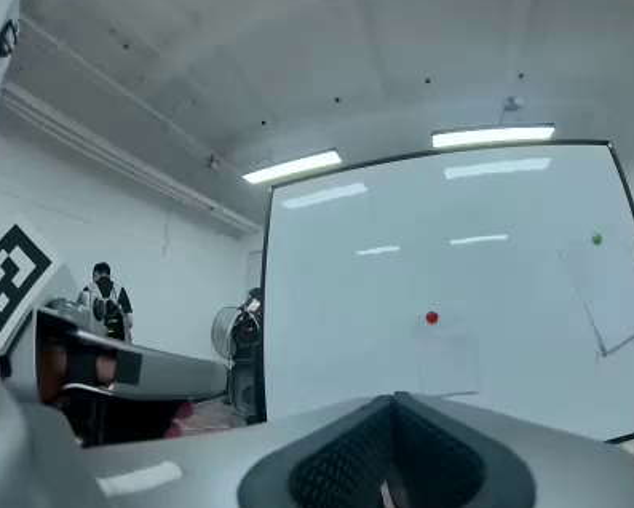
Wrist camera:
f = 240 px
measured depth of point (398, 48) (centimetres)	181.4
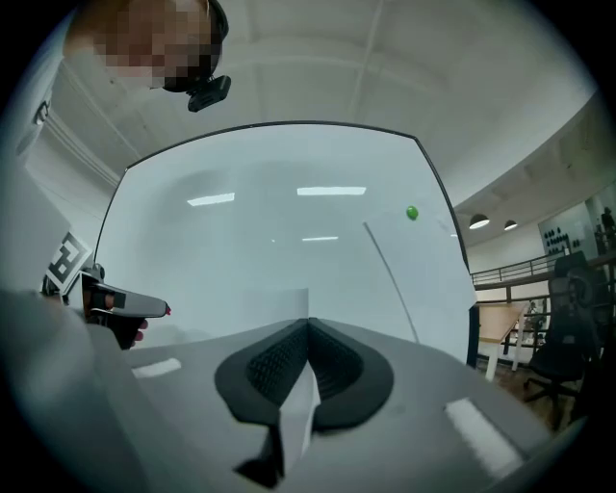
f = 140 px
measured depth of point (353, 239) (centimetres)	26.1
